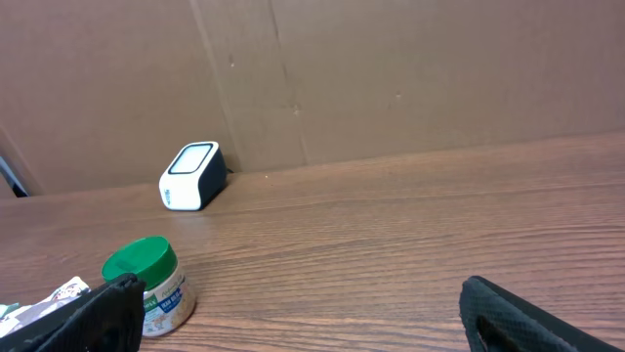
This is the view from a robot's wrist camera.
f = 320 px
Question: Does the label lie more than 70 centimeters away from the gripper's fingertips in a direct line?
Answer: no

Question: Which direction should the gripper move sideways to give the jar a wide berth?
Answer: right

